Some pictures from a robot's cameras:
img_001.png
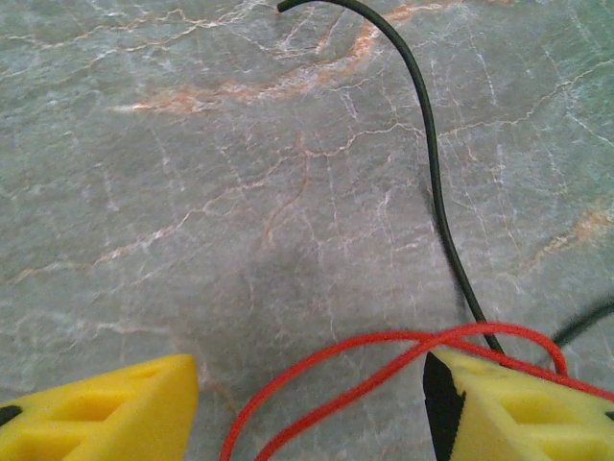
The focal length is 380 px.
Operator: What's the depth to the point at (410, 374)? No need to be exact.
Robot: 5 inches
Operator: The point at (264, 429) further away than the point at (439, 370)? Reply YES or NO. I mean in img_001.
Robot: YES
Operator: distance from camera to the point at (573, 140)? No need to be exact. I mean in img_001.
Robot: 6 inches
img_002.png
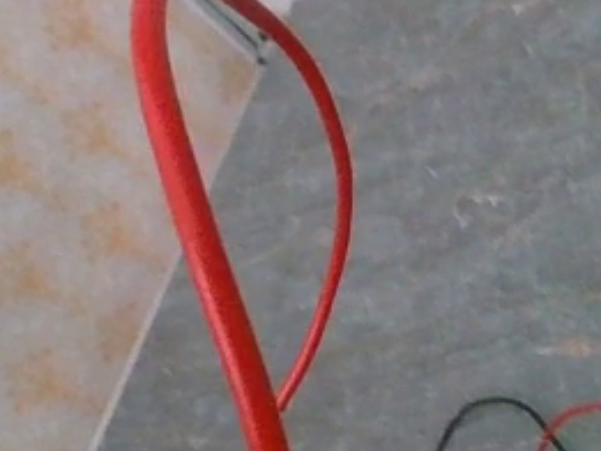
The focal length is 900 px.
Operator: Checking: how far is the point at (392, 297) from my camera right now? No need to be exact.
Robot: 24 inches
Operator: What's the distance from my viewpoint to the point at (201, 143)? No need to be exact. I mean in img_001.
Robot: 5 inches
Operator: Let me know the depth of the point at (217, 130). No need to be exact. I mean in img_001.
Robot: 6 inches
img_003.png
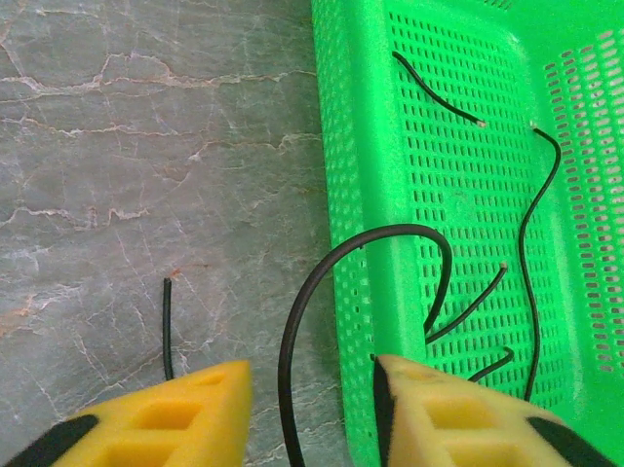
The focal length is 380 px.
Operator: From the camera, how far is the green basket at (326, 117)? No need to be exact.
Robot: 8 inches
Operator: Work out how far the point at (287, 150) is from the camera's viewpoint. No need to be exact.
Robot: 8 inches
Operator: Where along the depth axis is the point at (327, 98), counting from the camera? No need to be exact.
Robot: 8 inches
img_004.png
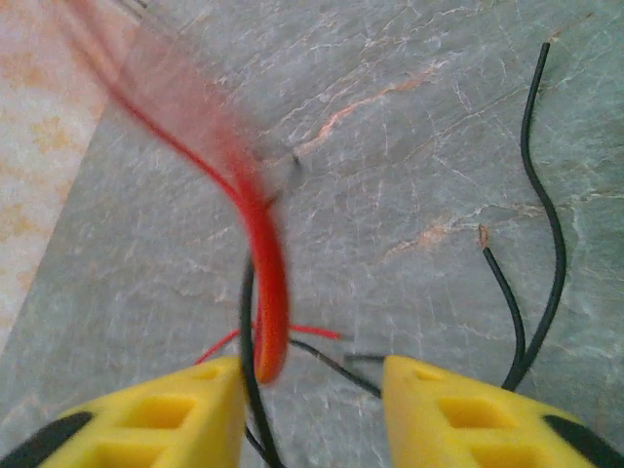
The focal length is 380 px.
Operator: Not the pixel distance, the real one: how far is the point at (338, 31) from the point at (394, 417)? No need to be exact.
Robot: 11 inches
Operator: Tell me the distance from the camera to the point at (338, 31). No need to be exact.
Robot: 11 inches
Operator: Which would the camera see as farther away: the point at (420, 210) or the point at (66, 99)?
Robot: the point at (66, 99)
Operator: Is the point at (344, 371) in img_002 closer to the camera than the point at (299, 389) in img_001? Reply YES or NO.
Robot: NO
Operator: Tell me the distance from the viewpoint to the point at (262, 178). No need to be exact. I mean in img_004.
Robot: 11 inches
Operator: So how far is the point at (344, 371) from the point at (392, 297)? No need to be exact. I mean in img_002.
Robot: 2 inches
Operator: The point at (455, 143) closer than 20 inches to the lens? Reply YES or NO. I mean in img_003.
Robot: YES
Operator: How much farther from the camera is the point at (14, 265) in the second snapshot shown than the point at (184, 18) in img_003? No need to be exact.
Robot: 22 inches
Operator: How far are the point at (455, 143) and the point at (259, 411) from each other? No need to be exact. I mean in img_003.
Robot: 8 inches
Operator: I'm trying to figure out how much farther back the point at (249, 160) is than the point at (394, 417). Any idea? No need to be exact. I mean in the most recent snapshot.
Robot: 9 inches
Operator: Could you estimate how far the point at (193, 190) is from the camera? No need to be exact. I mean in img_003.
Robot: 7 inches
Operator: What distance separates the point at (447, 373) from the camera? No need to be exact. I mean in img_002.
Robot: 22 inches
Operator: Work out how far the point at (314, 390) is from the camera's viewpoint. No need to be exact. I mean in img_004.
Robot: 8 inches
